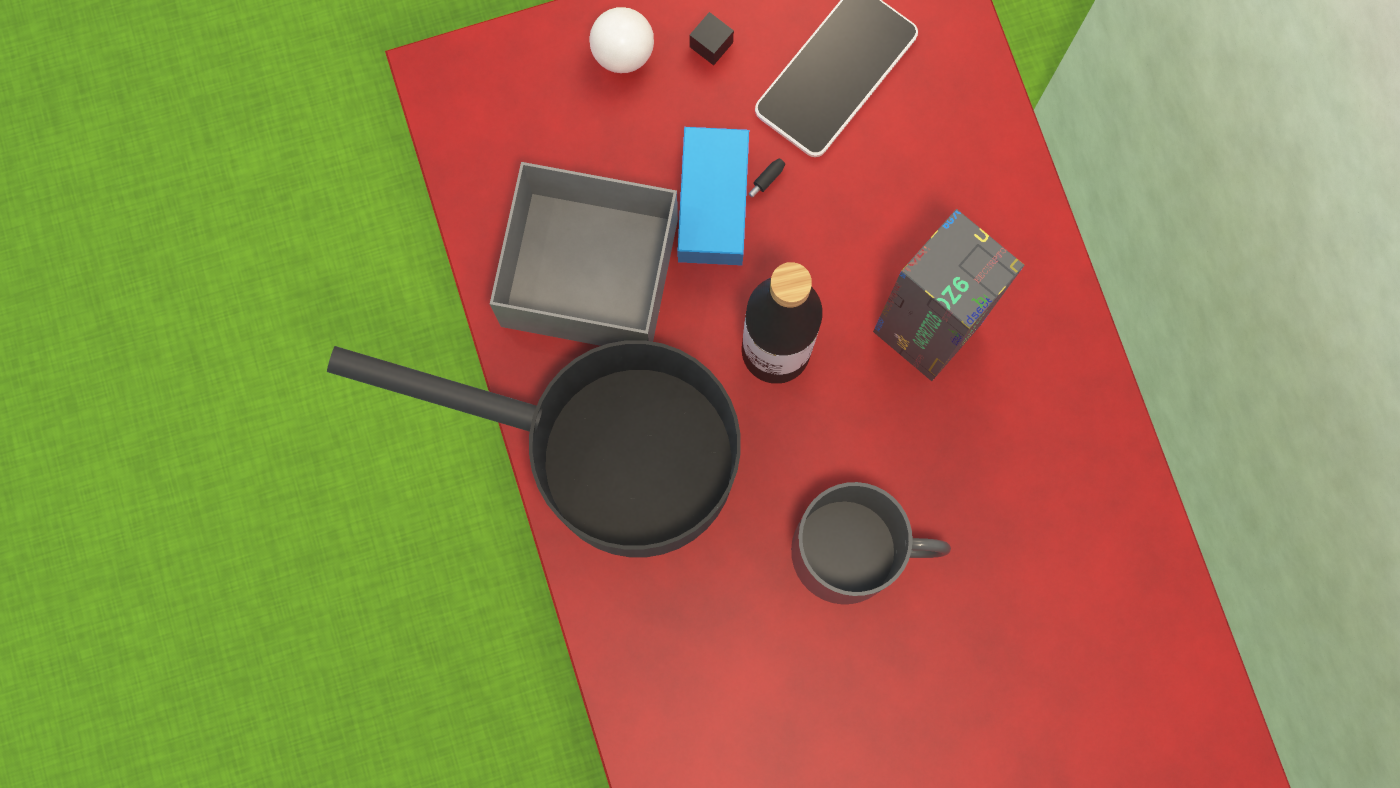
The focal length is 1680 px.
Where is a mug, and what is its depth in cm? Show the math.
Position in the image: (855, 543)
Edge pixels: (796, 572), (904, 512)
Apparent size = sqrt((904 - 796)^2 + (572 - 512)^2) = 124 px
Real size: about 10.1 cm
Distance = focal length * real size / apparent size = 1680 * 10.1 / 124 = 136.8 cm
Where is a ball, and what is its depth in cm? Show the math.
Position in the image: (621, 40)
Edge pixels: (590, 40), (653, 40)
Apparent size = 653 - 590 = 63 px
Real size: about 5.5 cm
Distance = focal length * real size / apparent size = 1680 * 5.5 / 63 = 146.7 cm
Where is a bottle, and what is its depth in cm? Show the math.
Position in the image: (781, 325)
Edge pixels: (746, 312), (817, 333)
Apparent size = sqrt((817 - 746)^2 + (333 - 312)^2) = 74 px
Real size: about 5.8 cm
Distance = focal length * real size / apparent size = 1680 * 5.8 / 74 = 131.7 cm
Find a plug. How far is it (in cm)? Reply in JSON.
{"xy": [767, 176], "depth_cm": 147.1}
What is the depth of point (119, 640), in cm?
228.5
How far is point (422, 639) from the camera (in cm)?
228.7
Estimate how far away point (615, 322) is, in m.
1.46
